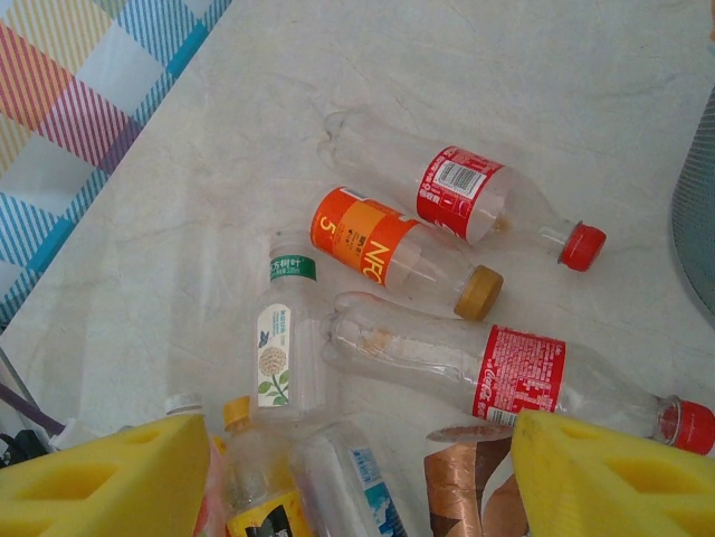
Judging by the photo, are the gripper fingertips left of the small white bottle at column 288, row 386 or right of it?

right

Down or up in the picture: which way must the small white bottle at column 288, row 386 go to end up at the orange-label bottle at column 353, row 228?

up

